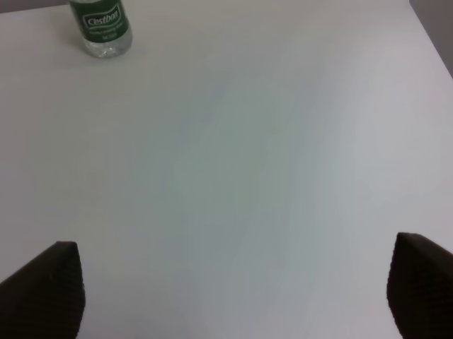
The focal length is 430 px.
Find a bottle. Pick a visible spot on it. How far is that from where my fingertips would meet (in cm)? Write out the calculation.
Where the fingertips would meet: at (236, 276), depth: about 12.0 cm
Bottle: at (102, 25), depth: about 44.5 cm
Forward = object depth - fingertip depth = 44.5 - 12.0 = 32.5 cm
Right of the fingertips: about -13.1 cm
Down from the fingertips: about -17.8 cm
Total distance = sqrt(forward^2 + right^2 + down^2) = sqrt(32.5^2 + (-13.1)^2 + (-17.8)^2) = 39.3 cm
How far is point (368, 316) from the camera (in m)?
0.313
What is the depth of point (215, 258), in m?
0.339
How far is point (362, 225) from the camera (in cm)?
35.6
